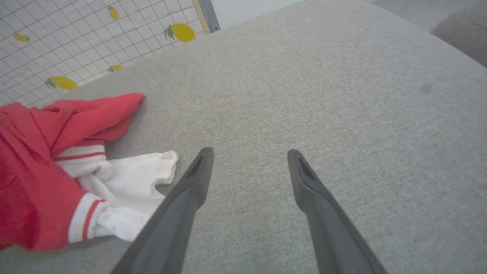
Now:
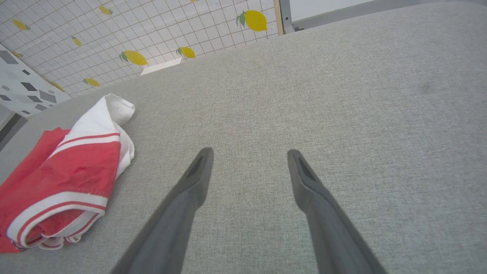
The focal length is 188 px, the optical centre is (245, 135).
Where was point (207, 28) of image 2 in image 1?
[136, 44]
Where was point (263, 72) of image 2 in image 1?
[166, 73]
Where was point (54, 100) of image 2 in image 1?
out of view
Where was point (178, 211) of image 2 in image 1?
on the gripper
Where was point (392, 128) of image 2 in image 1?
[259, 99]
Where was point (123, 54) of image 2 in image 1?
[49, 80]
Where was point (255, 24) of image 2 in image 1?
[183, 36]
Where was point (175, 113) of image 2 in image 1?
hidden
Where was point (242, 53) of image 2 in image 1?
[152, 59]
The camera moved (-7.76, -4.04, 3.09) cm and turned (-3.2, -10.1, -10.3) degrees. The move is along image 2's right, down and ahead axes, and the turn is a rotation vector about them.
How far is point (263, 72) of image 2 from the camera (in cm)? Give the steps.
In image 1: (166, 73)
Lens distortion: small
With the camera's turn undone = (166, 73) rotated by (3.2, 10.1, 10.3) degrees = (214, 55)
Parallax in x = 214 - 263 = -49 px
Pixels from centre = 214 - 245 = -31 px
Depth = (focal length * move right - pixels from centre * move ahead) / parallax = (188 * (-7.76) - (-31) * 3.09) / (-49) = (-1458.88 - (-95.79)) / (-49) = -1363.09 / (-49) = 27.8 cm
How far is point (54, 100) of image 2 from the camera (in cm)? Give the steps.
In image 1: out of view, so can't triangulate
Depth by eye: about 109.1 cm
